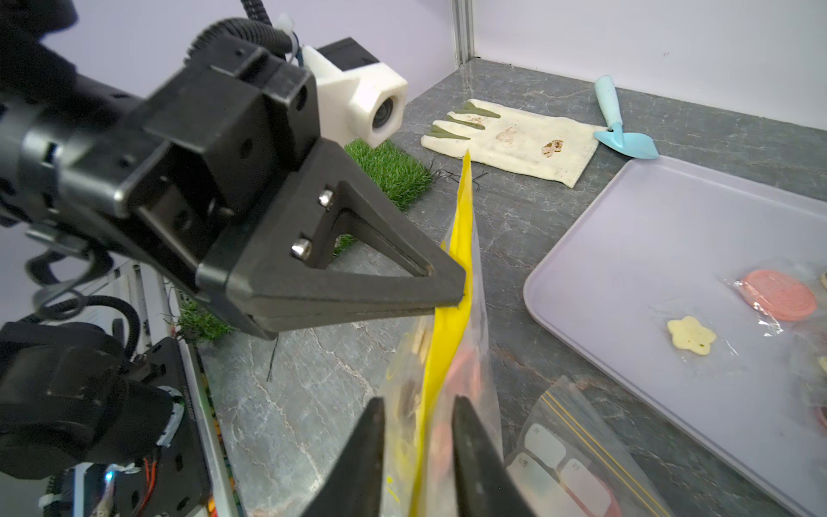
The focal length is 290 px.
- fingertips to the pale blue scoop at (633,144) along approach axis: 34 cm
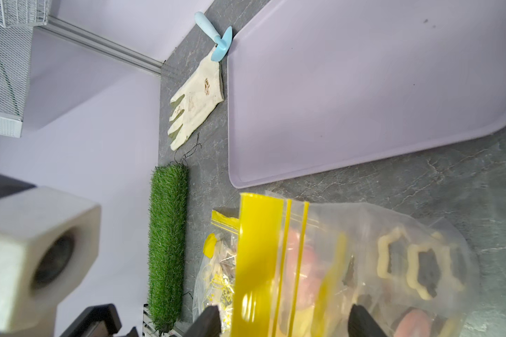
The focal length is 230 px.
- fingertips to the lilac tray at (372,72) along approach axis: 22 cm
